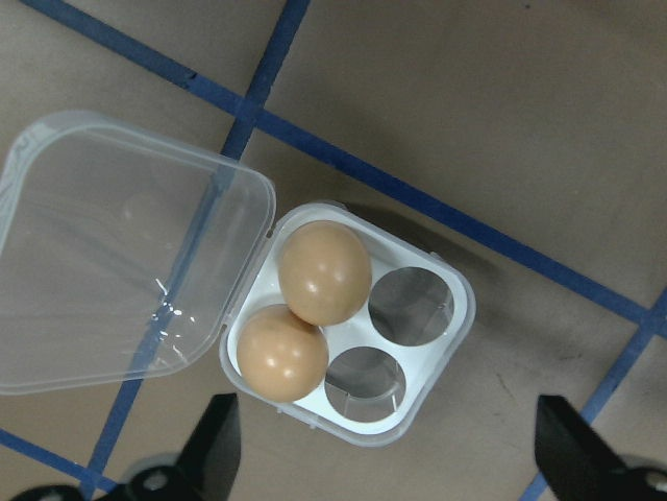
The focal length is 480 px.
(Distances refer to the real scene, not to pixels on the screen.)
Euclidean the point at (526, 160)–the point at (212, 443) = 201 mm.
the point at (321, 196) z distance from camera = 251 mm.
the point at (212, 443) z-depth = 117 mm.
